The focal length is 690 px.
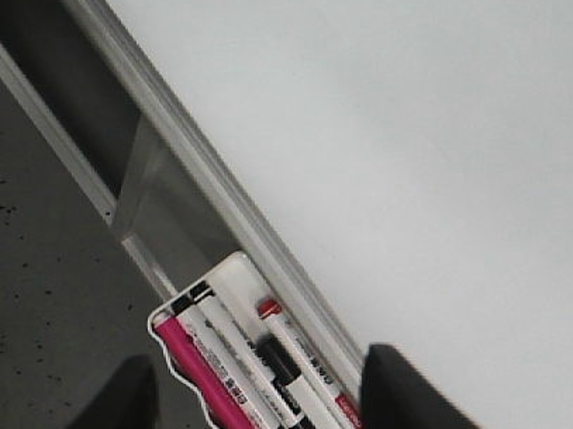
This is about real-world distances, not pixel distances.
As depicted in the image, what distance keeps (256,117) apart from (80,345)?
0.849m

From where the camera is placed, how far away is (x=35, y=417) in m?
1.015

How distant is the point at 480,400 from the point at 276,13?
7.34 inches

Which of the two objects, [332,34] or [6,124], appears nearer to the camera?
[332,34]

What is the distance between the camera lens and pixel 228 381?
45.3 cm

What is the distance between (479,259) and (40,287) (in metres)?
0.921

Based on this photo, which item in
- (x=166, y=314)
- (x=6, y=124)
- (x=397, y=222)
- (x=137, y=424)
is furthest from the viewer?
(x=6, y=124)

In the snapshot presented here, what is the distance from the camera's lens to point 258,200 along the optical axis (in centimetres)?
32.6

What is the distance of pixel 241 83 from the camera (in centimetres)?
31.0

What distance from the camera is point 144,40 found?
32.9 cm

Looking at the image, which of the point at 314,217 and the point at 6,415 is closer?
the point at 314,217

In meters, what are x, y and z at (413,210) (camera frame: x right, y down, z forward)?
(0.052, -0.002, 0.287)

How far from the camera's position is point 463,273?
284 millimetres

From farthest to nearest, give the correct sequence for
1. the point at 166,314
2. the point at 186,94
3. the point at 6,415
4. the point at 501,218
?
1. the point at 6,415
2. the point at 166,314
3. the point at 186,94
4. the point at 501,218

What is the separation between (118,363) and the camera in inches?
42.23

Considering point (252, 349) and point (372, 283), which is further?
point (252, 349)

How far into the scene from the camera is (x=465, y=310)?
0.950 feet

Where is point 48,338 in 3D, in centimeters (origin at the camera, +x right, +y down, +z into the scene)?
(-36.6, 19.0, 105.2)

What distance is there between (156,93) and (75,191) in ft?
2.762

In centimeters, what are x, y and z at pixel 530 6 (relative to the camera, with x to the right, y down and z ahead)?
(8.3, -7.1, 23.9)

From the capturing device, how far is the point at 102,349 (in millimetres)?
1071

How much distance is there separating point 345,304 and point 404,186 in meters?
0.068

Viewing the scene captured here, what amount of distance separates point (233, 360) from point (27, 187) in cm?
76.6
